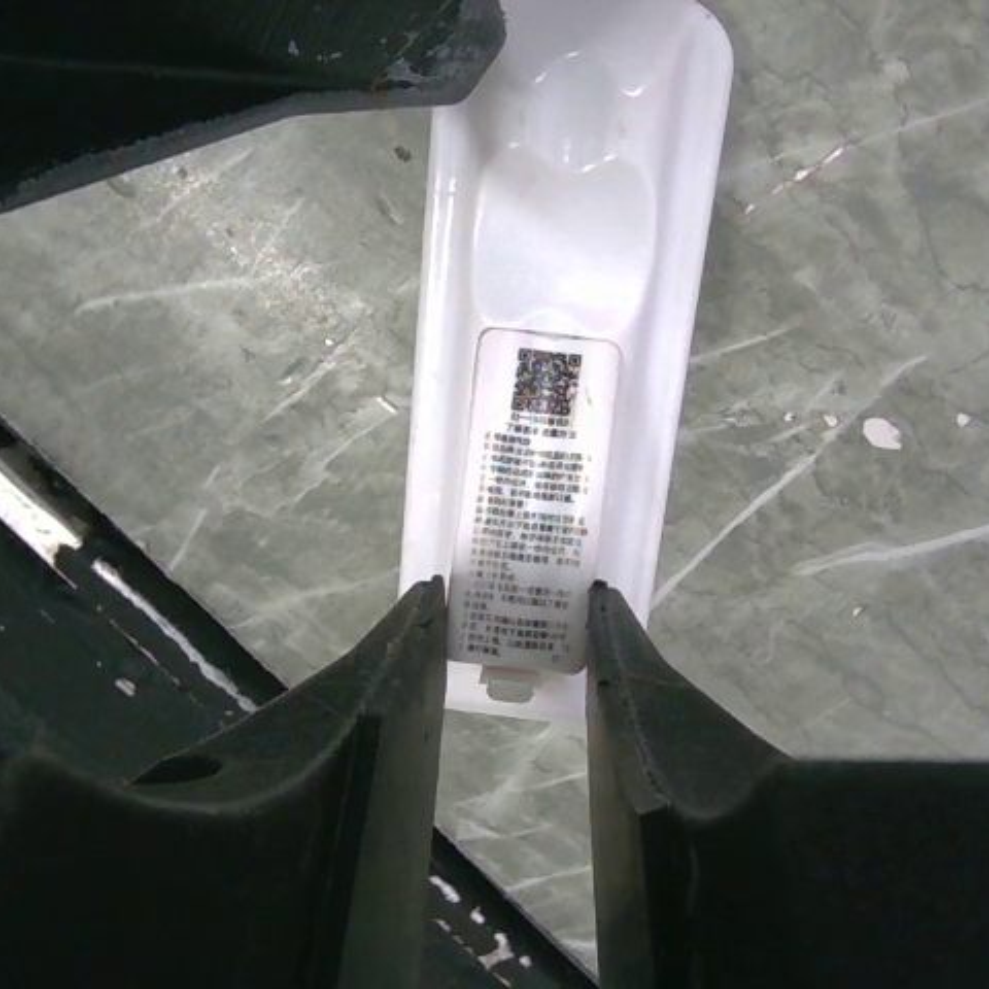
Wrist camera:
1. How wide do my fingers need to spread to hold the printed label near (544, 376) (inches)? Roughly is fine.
1 inch.
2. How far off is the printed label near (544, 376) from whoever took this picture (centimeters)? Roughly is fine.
15 centimeters.
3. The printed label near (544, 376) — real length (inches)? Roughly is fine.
2 inches.
